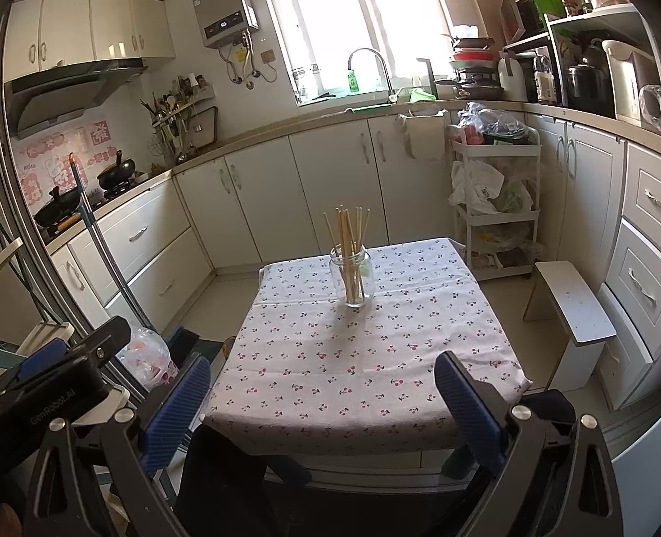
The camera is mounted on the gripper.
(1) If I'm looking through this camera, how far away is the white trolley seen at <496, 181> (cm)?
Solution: 84.8 cm
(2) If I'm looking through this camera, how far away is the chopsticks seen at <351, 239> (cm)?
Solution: 55.0 cm
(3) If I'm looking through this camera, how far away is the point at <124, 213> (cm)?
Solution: 104.2 cm
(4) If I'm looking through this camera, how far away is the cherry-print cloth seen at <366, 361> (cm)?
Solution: 44.0 cm
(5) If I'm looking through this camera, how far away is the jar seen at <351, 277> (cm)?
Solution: 53.6 cm
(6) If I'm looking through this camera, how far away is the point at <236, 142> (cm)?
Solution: 122.7 cm
